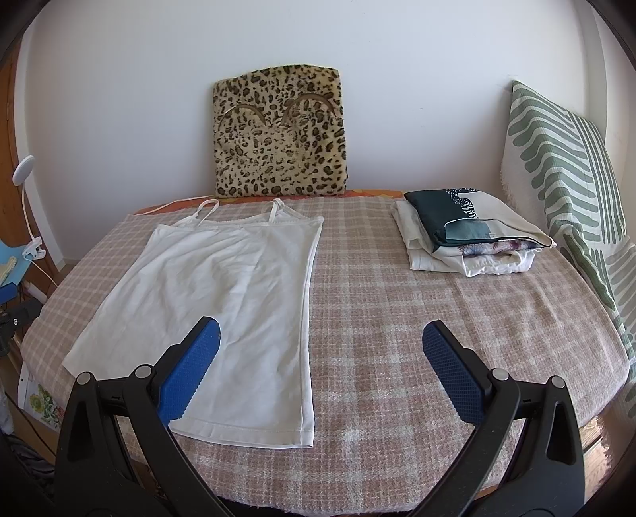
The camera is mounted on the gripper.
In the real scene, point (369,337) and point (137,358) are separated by 0.29 metres, point to point.
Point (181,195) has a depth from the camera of 0.74 metres.
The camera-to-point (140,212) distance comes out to 0.66 metres.
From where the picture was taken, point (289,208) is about 0.50 metres away.
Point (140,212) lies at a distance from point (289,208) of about 0.56 metres.
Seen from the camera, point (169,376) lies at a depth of 0.06 metres.
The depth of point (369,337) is 0.26 metres.
